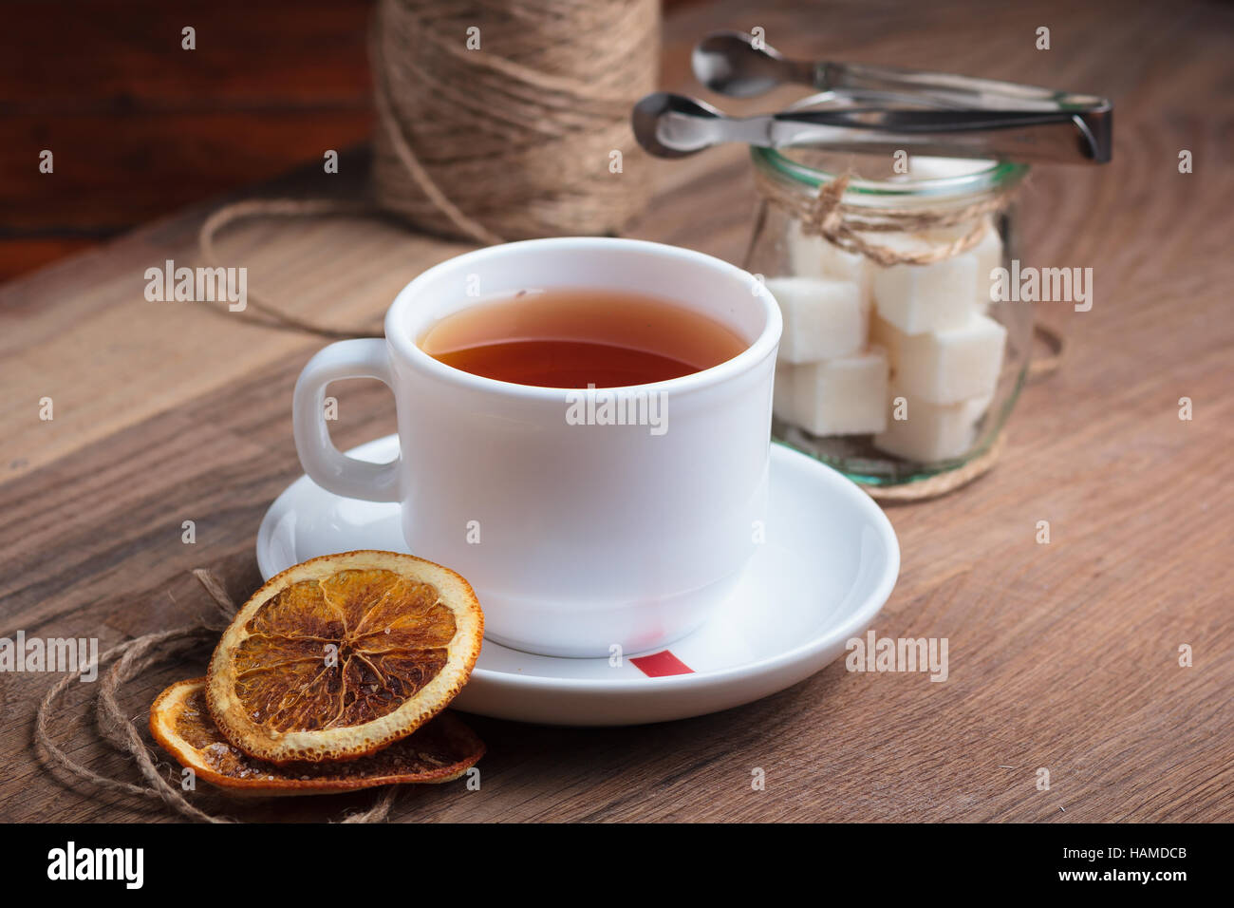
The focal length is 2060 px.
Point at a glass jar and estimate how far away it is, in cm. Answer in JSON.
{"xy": [895, 316], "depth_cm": 52.9}
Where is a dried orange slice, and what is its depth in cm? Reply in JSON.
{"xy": [321, 777], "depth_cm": 41.5}
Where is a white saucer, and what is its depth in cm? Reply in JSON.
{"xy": [716, 662], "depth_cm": 45.6}
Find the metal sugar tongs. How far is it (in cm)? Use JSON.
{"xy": [872, 110], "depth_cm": 52.6}
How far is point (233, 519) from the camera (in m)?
0.530
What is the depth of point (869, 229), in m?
0.523
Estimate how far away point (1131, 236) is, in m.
0.703
